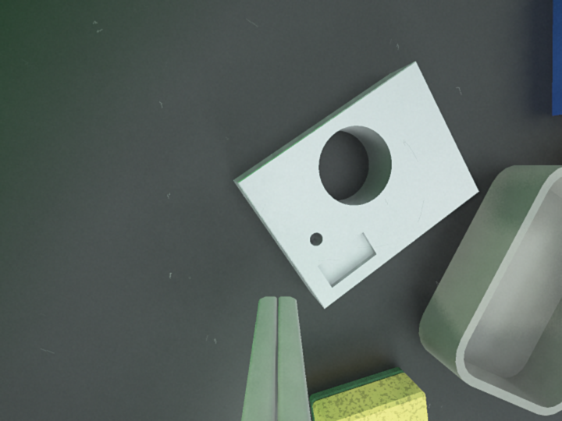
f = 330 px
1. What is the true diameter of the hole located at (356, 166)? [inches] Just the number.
1.8
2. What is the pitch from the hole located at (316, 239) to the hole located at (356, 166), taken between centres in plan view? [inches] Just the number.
1.8
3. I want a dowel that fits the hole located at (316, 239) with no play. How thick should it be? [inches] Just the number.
0.3
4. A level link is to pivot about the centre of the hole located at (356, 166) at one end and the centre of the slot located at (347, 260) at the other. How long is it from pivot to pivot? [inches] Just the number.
2.1
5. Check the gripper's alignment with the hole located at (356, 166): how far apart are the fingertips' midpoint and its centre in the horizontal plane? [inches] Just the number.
3.1
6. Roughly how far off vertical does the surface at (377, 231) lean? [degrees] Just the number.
90
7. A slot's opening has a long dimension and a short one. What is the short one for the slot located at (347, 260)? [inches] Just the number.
0.7
